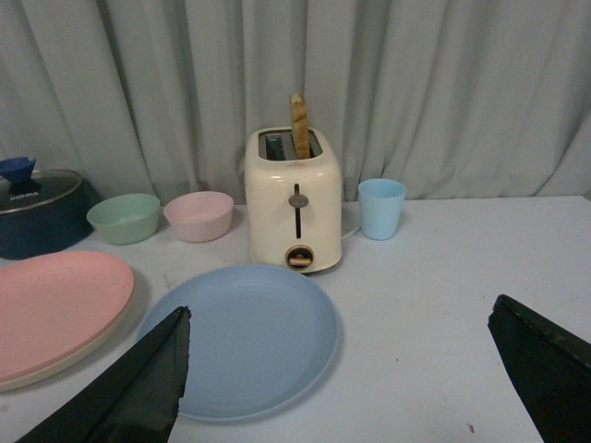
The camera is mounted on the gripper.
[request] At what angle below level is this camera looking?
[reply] 30 deg
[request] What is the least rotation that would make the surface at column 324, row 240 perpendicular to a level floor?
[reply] 5 deg
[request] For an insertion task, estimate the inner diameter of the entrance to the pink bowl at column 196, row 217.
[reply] 0.109 metres
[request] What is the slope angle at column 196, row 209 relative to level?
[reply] 55 deg
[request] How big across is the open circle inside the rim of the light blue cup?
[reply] 0.069 metres
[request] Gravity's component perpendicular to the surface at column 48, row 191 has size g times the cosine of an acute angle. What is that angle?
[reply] 5 deg
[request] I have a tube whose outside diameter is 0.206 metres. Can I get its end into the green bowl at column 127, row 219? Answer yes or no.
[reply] No
